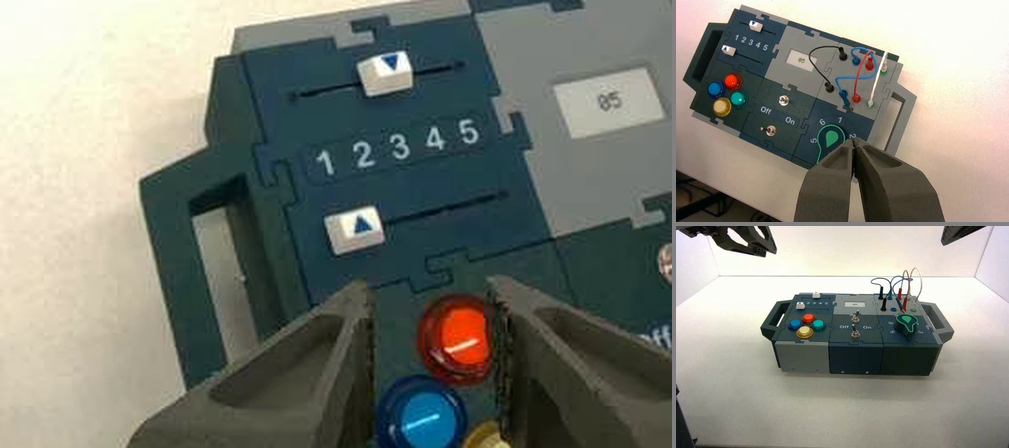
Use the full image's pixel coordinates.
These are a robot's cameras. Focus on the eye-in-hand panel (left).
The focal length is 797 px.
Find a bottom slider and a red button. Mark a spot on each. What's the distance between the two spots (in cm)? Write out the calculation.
Bottom slider: at (356, 227), depth: about 29.3 cm
Red button: at (457, 333), depth: about 28.9 cm
Gap across the image: about 5.3 cm
Depth gap = 29.3 - 28.9 = 0.4 cm
Straight-line distance = sqrt(gap across the image^2 + depth gap^2) = sqrt(5.3^2 + 0.4^2) = 5.3 cm
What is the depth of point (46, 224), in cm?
35.1
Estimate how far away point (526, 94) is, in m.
0.335
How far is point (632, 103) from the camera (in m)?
0.347
